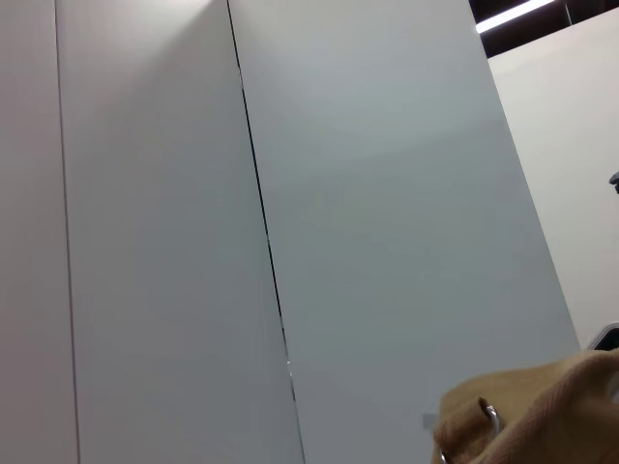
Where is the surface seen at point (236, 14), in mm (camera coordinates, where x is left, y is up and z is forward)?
(123, 407, 1094)

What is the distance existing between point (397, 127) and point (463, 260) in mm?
231

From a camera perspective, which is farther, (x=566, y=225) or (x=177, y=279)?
(x=566, y=225)

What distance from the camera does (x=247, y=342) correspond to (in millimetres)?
833

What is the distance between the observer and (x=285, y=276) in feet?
3.14

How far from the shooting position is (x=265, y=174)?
3.307 ft

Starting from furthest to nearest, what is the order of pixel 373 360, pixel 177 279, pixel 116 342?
pixel 373 360
pixel 177 279
pixel 116 342

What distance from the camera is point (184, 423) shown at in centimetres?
66.4

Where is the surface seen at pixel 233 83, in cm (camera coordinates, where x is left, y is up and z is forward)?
(12.1, 26.4, 103.1)

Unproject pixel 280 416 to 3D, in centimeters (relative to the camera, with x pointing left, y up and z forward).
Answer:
(3.2, -26.5, 86.3)

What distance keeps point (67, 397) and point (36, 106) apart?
0.29 meters

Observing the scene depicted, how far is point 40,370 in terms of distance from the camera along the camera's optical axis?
1.678 ft

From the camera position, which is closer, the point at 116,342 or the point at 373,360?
the point at 116,342

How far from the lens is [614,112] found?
210.9cm

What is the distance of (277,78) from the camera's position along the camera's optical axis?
1.03 metres

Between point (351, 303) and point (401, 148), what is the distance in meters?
0.25

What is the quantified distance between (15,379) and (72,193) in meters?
0.20

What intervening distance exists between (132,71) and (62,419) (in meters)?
0.45

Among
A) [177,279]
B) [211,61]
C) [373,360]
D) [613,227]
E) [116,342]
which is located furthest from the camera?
[613,227]

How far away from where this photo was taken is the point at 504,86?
7.915 feet

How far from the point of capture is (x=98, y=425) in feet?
1.81

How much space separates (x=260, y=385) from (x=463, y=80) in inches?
21.01

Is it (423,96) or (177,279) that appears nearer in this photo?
(177,279)
